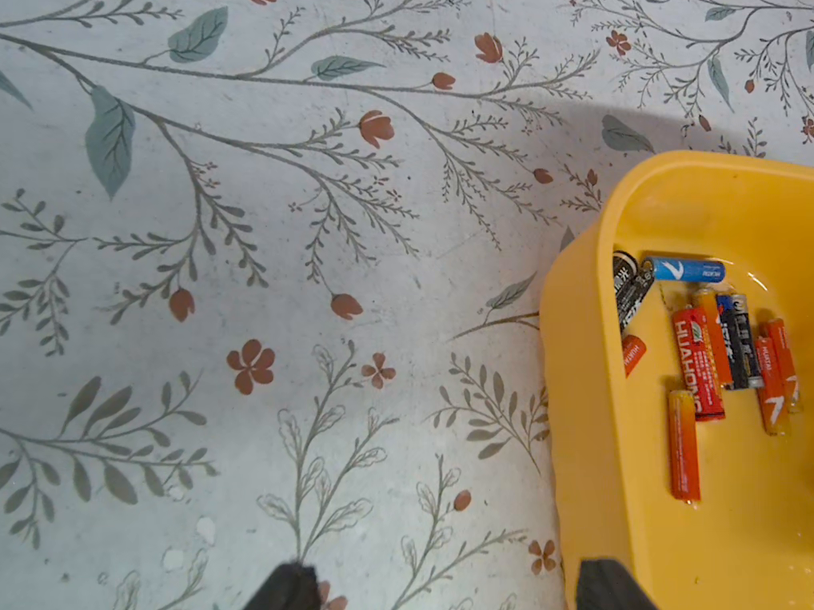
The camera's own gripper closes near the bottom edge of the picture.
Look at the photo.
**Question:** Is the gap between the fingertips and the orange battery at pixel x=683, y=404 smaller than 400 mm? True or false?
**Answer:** true

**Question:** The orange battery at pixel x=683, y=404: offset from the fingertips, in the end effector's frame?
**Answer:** right 94 mm; down 59 mm; forward 121 mm

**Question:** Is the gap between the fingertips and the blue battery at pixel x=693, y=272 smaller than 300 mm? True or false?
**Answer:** true

